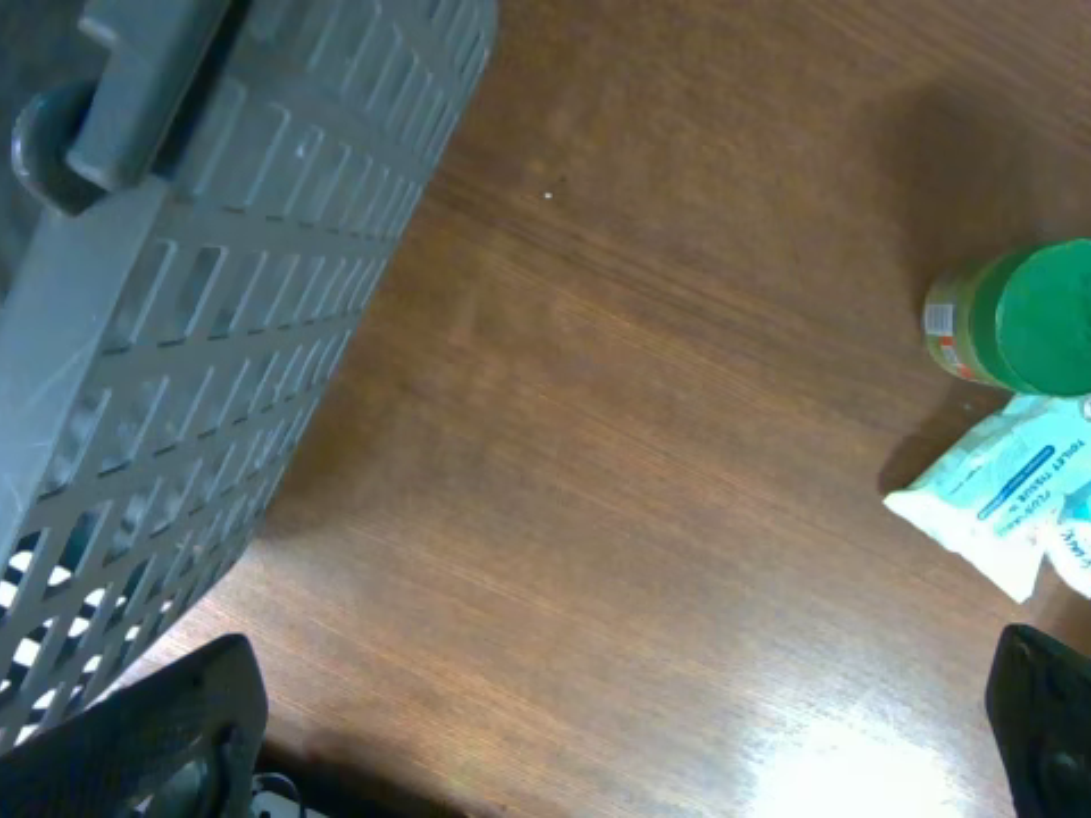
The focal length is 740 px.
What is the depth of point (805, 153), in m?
0.38
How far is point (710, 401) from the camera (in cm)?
39.4
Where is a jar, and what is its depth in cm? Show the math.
Pixel: (1042, 316)
Edges: (1023, 250), (1054, 397)
Size in the image = sqrt((1054 - 1023)^2 + (397 - 250)^2) = 150 px
True size: about 6.3 cm
Distance = focal length * true size / size in the image = 740 * 6.3 / 150 = 31.1 cm
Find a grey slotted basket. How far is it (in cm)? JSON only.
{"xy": [192, 291], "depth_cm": 18.2}
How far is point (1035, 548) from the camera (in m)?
0.38
